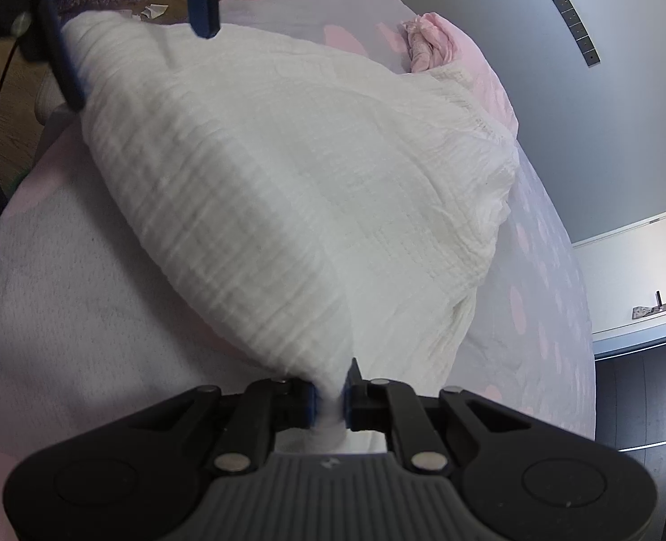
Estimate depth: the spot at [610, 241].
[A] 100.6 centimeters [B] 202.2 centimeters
[B] 202.2 centimeters
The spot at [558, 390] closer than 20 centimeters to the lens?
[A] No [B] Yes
[A] No
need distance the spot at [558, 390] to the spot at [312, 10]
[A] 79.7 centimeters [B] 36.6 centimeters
[A] 79.7 centimeters
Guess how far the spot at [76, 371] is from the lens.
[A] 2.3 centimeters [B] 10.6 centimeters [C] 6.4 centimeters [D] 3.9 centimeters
[B] 10.6 centimeters
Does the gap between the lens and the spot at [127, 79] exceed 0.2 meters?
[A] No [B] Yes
[A] No
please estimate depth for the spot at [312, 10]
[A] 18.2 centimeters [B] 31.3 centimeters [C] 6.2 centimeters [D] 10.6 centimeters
[B] 31.3 centimeters
